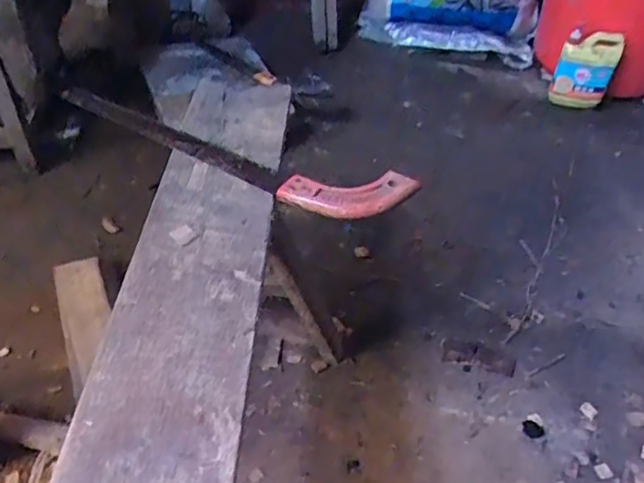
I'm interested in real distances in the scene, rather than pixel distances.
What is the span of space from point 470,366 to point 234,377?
67.0 centimetres

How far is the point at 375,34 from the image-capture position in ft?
6.105

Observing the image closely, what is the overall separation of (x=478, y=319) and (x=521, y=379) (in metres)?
0.143

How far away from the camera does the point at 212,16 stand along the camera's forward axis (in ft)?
5.413

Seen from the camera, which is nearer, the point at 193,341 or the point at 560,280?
the point at 193,341

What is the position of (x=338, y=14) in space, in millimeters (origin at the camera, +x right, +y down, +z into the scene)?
(52, -718, 1812)

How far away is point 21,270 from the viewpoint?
1.199 m

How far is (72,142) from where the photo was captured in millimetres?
1475

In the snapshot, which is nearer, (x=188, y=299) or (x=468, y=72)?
(x=188, y=299)

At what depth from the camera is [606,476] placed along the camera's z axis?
0.915 m

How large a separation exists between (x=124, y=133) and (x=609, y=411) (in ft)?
4.097

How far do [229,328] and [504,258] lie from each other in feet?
2.756

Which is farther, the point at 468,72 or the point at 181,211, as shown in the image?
the point at 468,72

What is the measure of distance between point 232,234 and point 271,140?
165mm

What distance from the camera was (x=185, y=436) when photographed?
449 mm

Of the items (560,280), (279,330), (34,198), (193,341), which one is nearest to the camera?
(193,341)

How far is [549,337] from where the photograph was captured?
1.103m

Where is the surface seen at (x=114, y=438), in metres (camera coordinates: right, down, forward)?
(-0.160, 0.153, 0.444)

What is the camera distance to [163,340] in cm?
51.2

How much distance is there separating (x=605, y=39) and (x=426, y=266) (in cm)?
82.3

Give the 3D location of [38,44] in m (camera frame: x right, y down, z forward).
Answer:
(-0.678, -0.471, 1.374)

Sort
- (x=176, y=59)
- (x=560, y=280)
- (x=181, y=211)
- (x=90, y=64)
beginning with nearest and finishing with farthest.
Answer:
(x=181, y=211) < (x=560, y=280) < (x=176, y=59) < (x=90, y=64)

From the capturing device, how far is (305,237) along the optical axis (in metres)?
1.179
